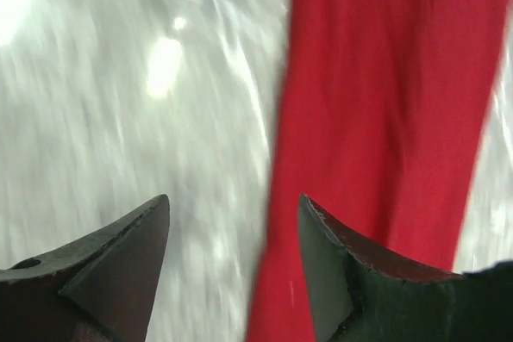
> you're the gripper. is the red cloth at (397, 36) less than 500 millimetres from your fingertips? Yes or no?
Yes
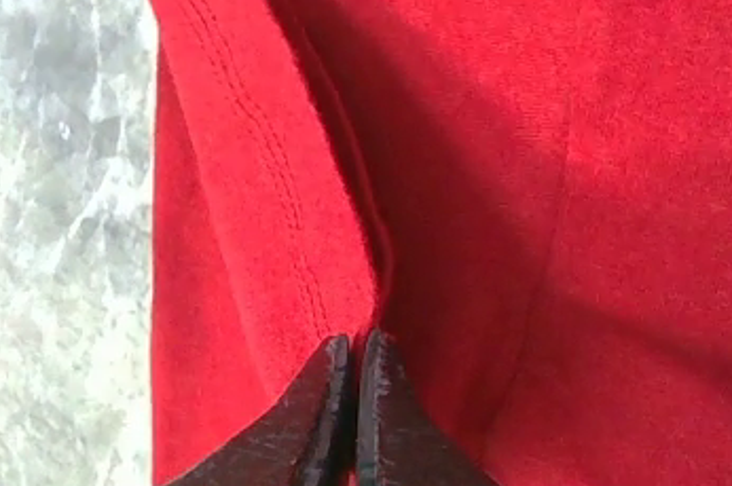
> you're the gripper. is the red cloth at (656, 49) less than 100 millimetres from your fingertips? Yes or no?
Yes
